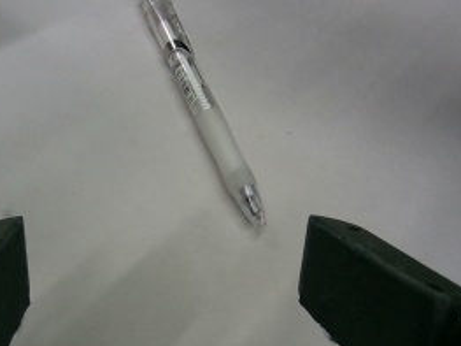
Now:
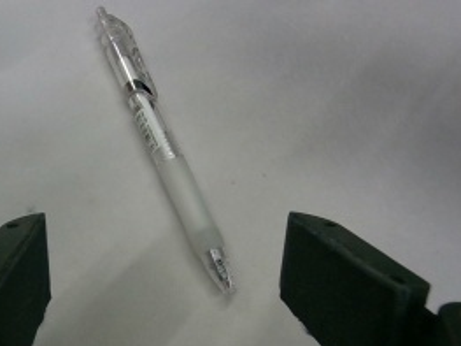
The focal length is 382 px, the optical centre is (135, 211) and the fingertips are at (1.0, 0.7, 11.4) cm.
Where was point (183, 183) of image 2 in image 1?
[218, 129]
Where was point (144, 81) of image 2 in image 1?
[183, 41]
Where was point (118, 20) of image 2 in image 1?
out of view
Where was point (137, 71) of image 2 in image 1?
[177, 32]
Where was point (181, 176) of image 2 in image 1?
[216, 123]
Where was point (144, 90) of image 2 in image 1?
[183, 48]
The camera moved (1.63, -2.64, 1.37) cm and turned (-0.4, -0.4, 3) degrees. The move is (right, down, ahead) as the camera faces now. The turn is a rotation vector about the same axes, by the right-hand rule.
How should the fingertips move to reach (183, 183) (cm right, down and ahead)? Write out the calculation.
Match in image 1: (218, 129)
Lens distortion: small
With the camera's turn undone = (218, 129) rotated by (0.4, 0.4, -3) degrees = (216, 122)
Disparity in y = 122 - 183 = -61 px
Pixels from centre = 122 - 211 = -89 px
Depth = (focal length · move down - pixels from centre · move ahead) / disparity = (382 · (-2.64) - (-89) · 1.37) / (-61) = (-1008.48 - (-121.93)) / (-61) = -886.55 / (-61) = 14.5 cm
Right of the camera = (x - centre x) · depth / focal length = (183 - 135) · 14.5 / 382 = 1.8 cm
Down from the camera = (y - centre y) · depth / focal length = (183 - 211) · 14.5 / 382 = -1.1 cm
From the fingertips = (right, down, depth) - fingertips = (1.8, -1.1, 14.5) - (1.0, 0.7, 11.4) = (0.8, -1.8, 3.1) cm
Between the fingers? no
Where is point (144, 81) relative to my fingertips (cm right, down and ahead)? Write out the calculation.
Match in image 1: (183, 41)
Lens distortion: small
With the camera's turn undone = (183, 41) rotated by (0.4, 0.4, -3) degrees = (177, 35)
Disparity in y = 35 - 81 = -46 px
Pixels from centre = 35 - 211 = -176 px
Depth = (focal length · move down - pixels from centre · move ahead) / disparity = (382 · (-2.64) - (-176) · 1.37) / (-46) = (-1008.48 - (-241.12)) / (-46) = -767.36 / (-46) = 16.7 cm
Right of the camera = (x - centre x) · depth / focal length = (144 - 135) · 16.7 / 382 = 0.4 cm
Down from the camera = (y - centre y) · depth / focal length = (81 - 211) · 16.7 / 382 = -5.7 cm
From the fingertips = (right, down, depth) - fingertips = (0.4, -5.7, 16.7) - (1.0, 0.7, 11.4) = (-0.6, -6.4, 5.3) cm
Between the fingers? no
